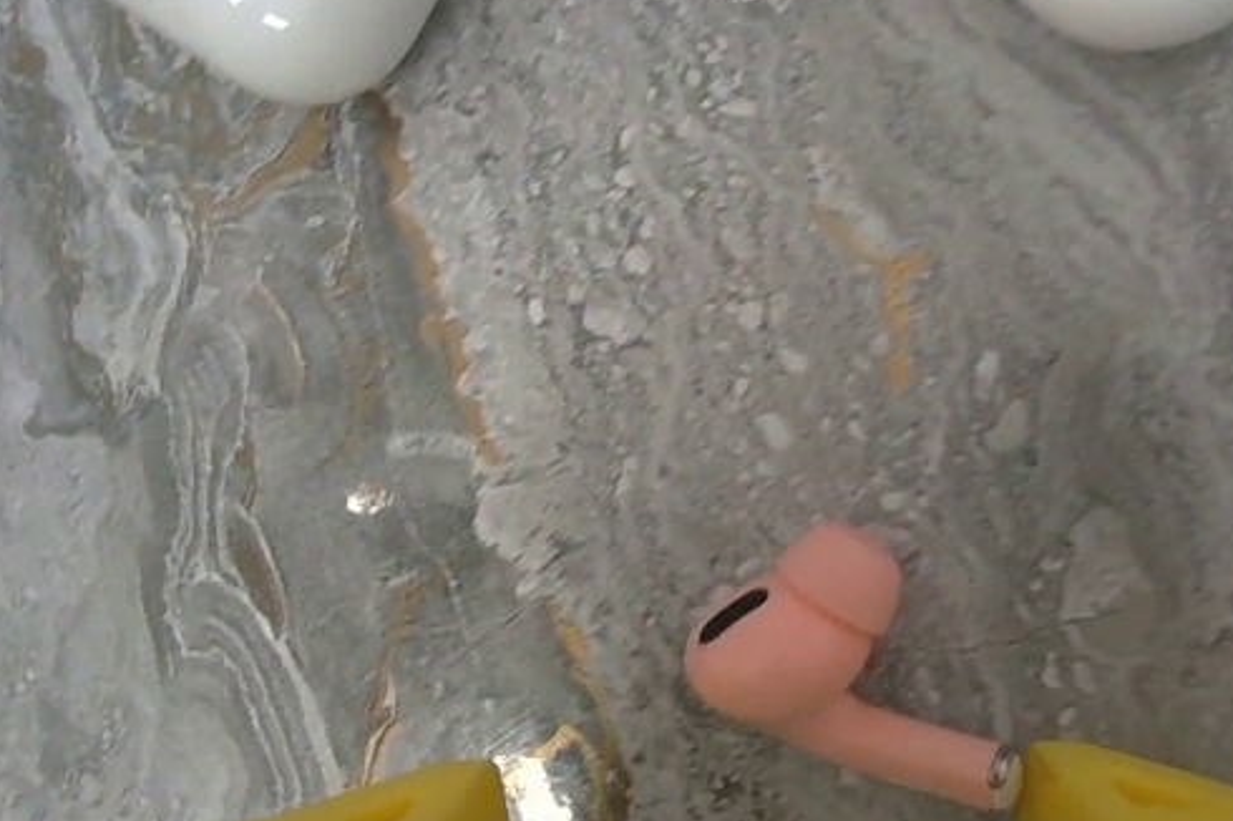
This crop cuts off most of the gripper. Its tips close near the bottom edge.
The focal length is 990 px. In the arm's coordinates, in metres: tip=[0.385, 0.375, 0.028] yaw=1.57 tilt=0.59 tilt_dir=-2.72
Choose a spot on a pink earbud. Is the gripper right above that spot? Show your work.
Pink earbud: pixel (778, 658)
Going straight down, the gripper lands at: (784, 774)
Offset right in the image: about 0.003 m
Offset up in the image: about 0.014 m
Image right, in the arm's axes = (cos(yaw), sin(yaw)) = (cos(1.57), sin(1.57)) = (0.001, 1.000)
Image up, in the arm's axes = (-sin(yaw), cos(yaw)) = (-1.000, 0.001)
Move = offset right * image right + offset up * image up = 0.003 * (0.001, 1.000) + 0.014 * (-1.000, 0.001) = (-0.014, 0.003) m
New position = tip + move = (0.385, 0.375) + (-0.014, 0.003) = (0.371, 0.378) m
Length of the move = sqrt((-0.014)^2 + 0.003^2) = 0.014 m
Lined up (within 0.02 m)? 0.014 < 0.02, so yes
